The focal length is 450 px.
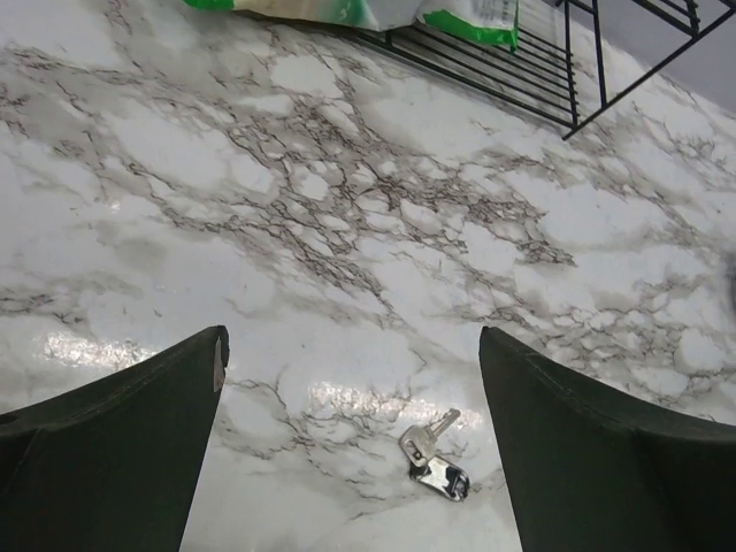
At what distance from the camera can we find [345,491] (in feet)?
0.93

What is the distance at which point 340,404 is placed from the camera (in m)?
0.30

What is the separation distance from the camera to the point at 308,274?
12.39 inches

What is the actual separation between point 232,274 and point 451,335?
167 mm

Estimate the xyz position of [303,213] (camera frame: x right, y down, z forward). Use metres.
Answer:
(-0.049, -0.049, 0.326)

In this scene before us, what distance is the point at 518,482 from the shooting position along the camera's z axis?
0.374 feet

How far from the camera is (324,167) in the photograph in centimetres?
34.4

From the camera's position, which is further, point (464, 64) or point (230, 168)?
point (464, 64)

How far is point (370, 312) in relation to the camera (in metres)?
0.33

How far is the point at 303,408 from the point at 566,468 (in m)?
0.22

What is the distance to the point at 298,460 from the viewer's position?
0.28 metres

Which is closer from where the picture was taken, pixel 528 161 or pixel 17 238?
pixel 17 238

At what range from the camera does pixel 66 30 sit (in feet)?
0.97

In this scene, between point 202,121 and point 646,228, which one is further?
point 646,228

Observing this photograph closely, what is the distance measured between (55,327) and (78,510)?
21.4 cm

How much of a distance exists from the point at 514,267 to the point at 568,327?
0.07 m

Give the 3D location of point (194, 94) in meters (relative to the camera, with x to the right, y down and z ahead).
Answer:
(-0.126, -0.133, 0.319)
